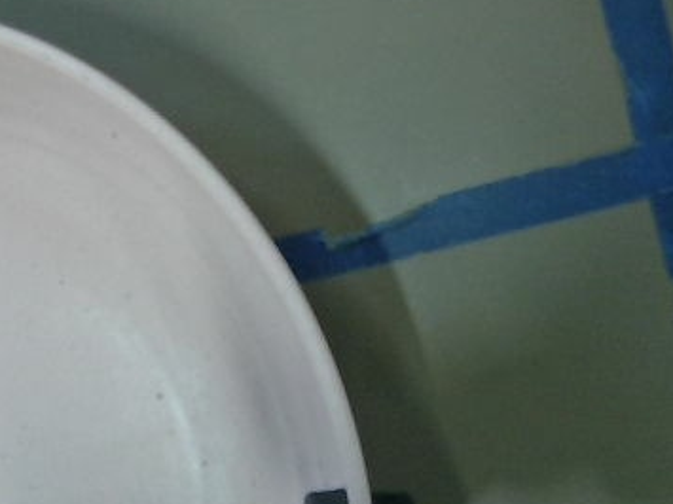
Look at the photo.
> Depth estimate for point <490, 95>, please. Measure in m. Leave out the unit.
0.166
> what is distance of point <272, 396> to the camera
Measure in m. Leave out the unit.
0.169
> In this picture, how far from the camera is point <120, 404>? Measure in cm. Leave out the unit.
18.4
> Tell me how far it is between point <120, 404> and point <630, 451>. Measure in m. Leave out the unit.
0.102
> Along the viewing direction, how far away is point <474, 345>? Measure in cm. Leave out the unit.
17.5
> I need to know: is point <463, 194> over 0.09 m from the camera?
Yes.
